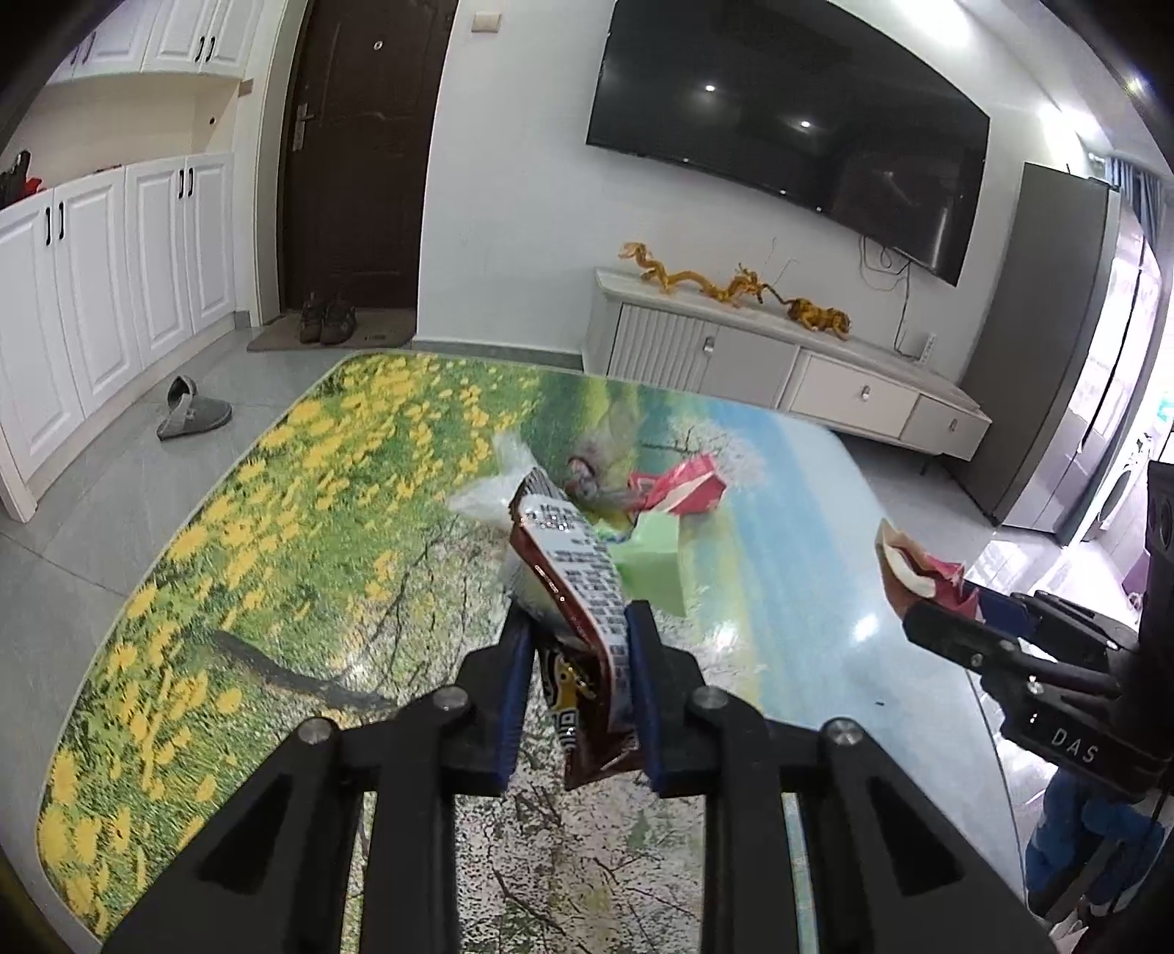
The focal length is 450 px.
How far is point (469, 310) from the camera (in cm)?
142.2
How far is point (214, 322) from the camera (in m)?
1.481
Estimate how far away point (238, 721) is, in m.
0.146
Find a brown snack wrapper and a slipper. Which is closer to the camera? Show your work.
Brown snack wrapper: pixel (585, 654), depth ~ 9.7 cm
Slipper: pixel (202, 409), depth ~ 99.9 cm
Comparison: 9.7 < 99.9
Closer: brown snack wrapper
